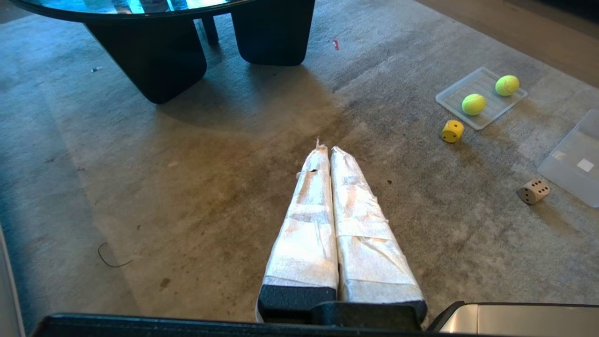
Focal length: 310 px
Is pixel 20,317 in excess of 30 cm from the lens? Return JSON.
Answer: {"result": true}
